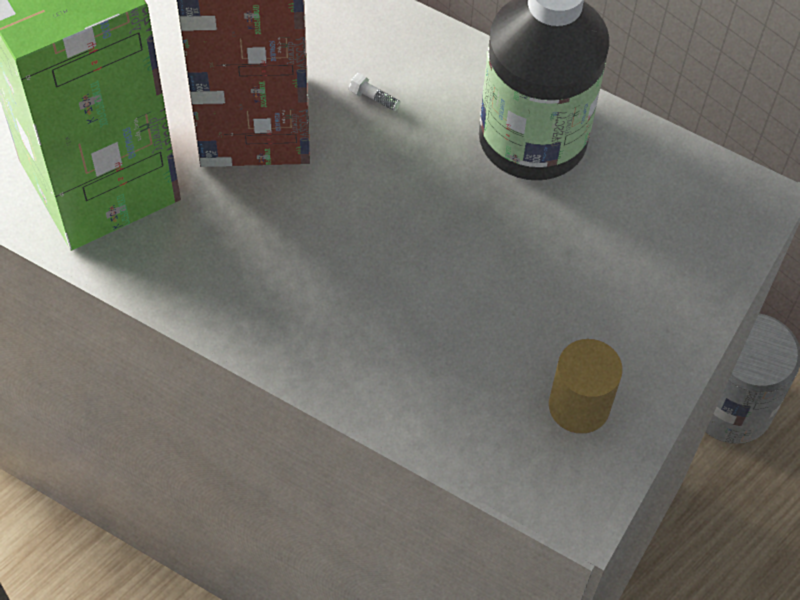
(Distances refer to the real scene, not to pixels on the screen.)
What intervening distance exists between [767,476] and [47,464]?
0.609 metres

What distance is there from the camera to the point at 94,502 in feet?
4.314

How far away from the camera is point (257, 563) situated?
3.947ft

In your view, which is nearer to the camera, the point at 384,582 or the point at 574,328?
the point at 574,328

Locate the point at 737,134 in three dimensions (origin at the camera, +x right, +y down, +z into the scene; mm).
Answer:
(348, -171, 1678)

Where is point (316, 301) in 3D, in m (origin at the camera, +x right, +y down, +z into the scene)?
(-0.049, 0.001, 0.952)

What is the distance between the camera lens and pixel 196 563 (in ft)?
4.248

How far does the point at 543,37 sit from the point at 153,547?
0.615m

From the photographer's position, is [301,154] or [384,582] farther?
[384,582]

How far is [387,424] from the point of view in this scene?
91.4cm

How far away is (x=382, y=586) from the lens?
1.088 metres

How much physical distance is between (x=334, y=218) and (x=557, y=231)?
0.134 meters

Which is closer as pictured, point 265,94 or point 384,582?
point 265,94

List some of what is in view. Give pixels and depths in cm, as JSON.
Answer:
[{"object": "can", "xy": [757, 383], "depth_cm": 132.9}, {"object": "bolt", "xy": [372, 92], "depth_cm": 101.5}]

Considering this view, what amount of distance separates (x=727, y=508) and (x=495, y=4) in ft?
2.356

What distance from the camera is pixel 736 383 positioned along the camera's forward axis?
133.1 cm

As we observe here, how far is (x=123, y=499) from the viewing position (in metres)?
1.262

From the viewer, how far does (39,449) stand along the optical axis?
1.278 metres
